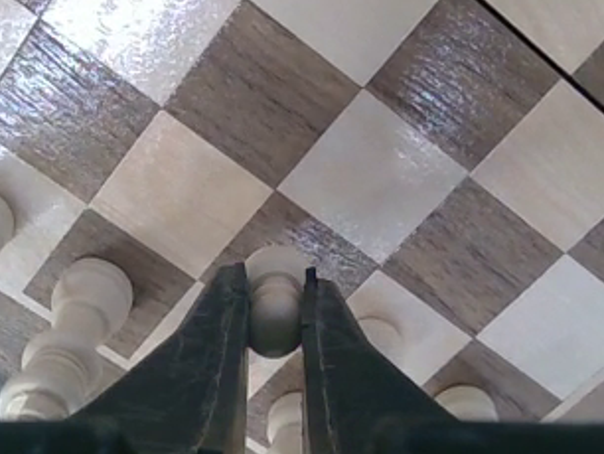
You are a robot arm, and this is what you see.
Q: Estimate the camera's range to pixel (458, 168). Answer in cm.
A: Pixel (458, 168) sits about 16.9 cm away.
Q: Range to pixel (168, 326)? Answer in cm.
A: Maybe 18.9 cm.
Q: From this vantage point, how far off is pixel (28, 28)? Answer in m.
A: Looks like 0.156 m.
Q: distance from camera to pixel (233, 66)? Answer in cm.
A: Approximately 15.9 cm.
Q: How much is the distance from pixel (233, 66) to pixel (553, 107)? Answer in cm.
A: Looks like 6.8 cm.
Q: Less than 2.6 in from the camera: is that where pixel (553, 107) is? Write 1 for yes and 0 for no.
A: 0
